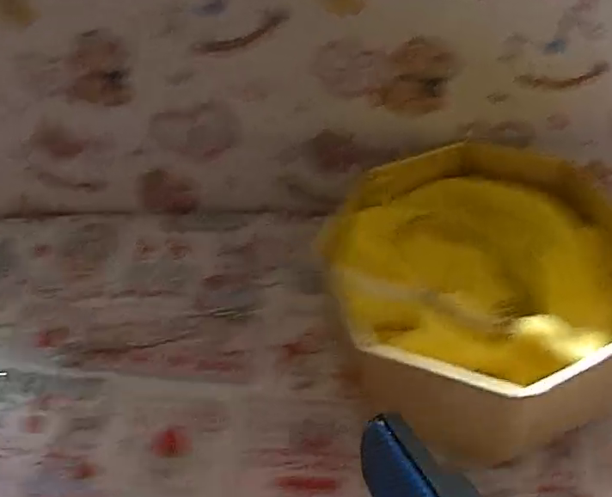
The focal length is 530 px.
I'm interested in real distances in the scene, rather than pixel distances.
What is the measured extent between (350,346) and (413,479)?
84mm

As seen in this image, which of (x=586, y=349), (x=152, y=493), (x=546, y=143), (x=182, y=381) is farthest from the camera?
(x=546, y=143)

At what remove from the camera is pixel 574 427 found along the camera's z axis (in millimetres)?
162

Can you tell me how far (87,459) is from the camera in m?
0.165

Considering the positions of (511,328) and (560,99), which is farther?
(560,99)

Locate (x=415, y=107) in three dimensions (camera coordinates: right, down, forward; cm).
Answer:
(4.7, -5.7, 21.1)

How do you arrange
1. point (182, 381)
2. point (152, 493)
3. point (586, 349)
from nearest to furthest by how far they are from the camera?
1. point (586, 349)
2. point (152, 493)
3. point (182, 381)

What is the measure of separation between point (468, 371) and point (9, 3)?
0.714ft

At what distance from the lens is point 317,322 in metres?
0.210

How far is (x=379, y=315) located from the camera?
0.565ft

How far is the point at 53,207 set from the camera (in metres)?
0.263

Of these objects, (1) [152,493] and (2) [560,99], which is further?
(2) [560,99]

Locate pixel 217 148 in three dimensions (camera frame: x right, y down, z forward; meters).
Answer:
(-0.039, -0.045, 0.229)

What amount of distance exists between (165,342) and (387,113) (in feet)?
0.428

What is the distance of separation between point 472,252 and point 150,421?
13.9cm

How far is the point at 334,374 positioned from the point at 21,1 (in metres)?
0.193

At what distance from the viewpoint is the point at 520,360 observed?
143 millimetres

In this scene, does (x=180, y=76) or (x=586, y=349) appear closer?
(x=586, y=349)

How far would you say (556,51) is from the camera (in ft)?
0.581

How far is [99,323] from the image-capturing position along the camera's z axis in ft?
0.692

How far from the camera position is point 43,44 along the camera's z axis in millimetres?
190

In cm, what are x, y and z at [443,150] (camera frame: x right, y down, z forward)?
(6.0, -4.1, 21.9)

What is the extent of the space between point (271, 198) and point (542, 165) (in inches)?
5.00
